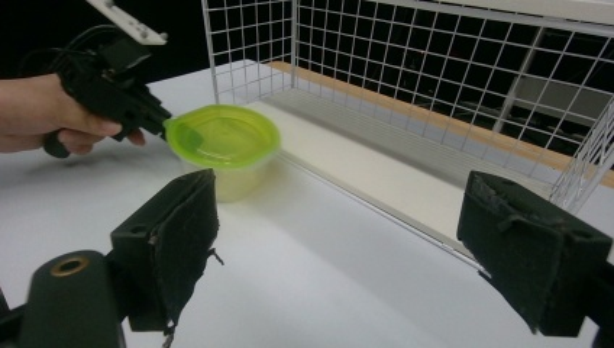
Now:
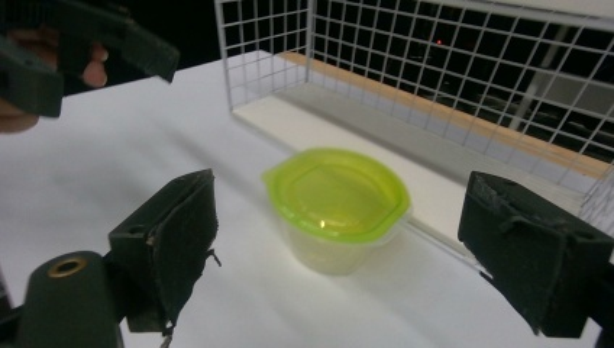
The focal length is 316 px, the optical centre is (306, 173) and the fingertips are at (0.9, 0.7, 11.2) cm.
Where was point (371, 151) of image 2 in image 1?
[355, 150]
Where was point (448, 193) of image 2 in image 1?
[428, 187]
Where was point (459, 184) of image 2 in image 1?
[440, 179]
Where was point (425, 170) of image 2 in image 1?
[406, 166]
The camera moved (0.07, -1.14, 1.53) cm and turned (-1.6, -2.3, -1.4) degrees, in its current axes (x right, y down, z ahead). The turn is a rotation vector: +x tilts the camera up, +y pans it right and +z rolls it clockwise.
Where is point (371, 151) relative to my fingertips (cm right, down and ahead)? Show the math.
Same point in image 1: (355, 150)
Lens distortion: small
Without the rotation = (355, 150) rotated by (1.6, 2.3, 1.4) degrees = (369, 142)
Parallax in y = 142 - 151 = -9 px, too small to triangulate
Estimated depth: about 36.8 cm
Right of the camera = (x - centre x) * depth / focal length = (371 - 306) * 36.8 / 316 = 7.6 cm
Down from the camera = (y - centre y) * depth / focal length = (151 - 173) * 36.8 / 316 = -2.6 cm
Offset = (right, down, depth) - fingertips = (7.6, -2.6, 36.8) - (0.9, 0.7, 11.2) = (6.7, -3.3, 25.6) cm
Would closing now pinch that exact spot? no
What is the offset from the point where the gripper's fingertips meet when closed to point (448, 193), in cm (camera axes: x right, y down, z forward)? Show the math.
Same point in image 1: (428, 187)
Lens distortion: small, but the parallax is too slight for a reliable depth
Estimated depth: about 31.4 cm
Right of the camera = (x - centre x) * depth / focal length = (448 - 306) * 31.4 / 316 = 14.1 cm
Down from the camera = (y - centre y) * depth / focal length = (193 - 173) * 31.4 / 316 = 2.0 cm
Offset = (right, down, depth) - fingertips = (14.1, 2.0, 31.4) - (0.9, 0.7, 11.2) = (13.2, 1.3, 20.2) cm
Would closing now pinch that exact spot? no
